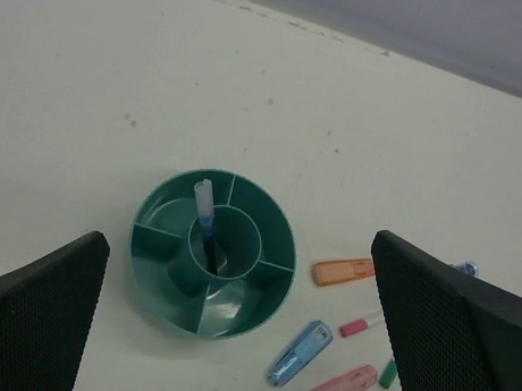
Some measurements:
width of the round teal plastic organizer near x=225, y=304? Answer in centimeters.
14.8 centimeters.
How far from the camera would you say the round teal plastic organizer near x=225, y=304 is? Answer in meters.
0.442 meters.
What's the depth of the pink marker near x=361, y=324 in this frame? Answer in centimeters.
49.8 centimeters.
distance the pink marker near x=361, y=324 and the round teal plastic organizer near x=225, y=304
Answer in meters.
0.164 meters.
